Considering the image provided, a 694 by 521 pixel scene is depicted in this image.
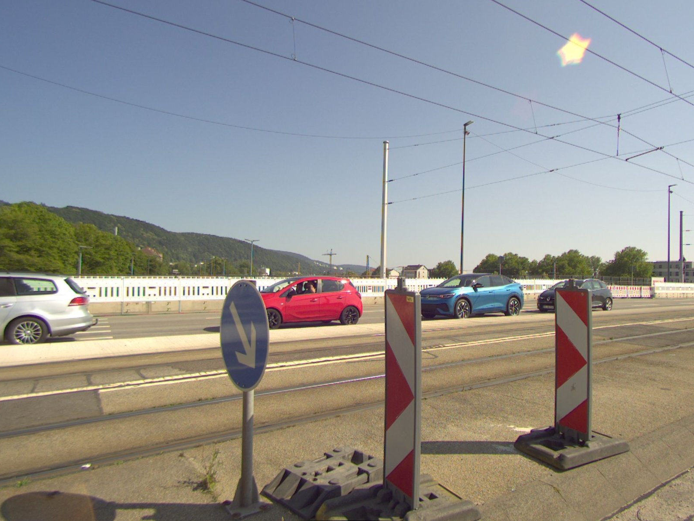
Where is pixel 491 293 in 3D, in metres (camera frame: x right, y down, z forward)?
(5.31, 1.16, 15.59)

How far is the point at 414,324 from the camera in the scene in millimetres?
11039

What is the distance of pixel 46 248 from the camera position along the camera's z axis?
155 ft

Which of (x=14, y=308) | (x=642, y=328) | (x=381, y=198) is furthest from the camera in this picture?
(x=381, y=198)

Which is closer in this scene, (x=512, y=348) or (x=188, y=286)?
(x=512, y=348)

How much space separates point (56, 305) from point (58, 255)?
51.0 m

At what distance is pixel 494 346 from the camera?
7.69 m

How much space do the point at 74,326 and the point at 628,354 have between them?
10.5 m

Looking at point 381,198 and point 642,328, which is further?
point 381,198

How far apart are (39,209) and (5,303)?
5864cm

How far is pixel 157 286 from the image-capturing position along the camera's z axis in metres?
18.1

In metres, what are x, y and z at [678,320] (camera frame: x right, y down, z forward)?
(9.61, 1.66, 12.25)

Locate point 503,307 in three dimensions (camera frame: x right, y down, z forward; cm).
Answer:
(585, 168, 1590)

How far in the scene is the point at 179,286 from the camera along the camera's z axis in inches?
732

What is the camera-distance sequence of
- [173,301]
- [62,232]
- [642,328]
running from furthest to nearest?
[62,232] > [173,301] > [642,328]

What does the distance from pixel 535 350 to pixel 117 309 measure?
51.9 ft

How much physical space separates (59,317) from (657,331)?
43.3 ft

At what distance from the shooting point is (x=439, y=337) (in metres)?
8.82

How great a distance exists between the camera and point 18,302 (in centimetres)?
839

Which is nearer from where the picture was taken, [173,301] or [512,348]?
[512,348]

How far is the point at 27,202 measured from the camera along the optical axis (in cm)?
5394

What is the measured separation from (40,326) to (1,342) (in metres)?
0.91

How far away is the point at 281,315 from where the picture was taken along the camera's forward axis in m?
11.6
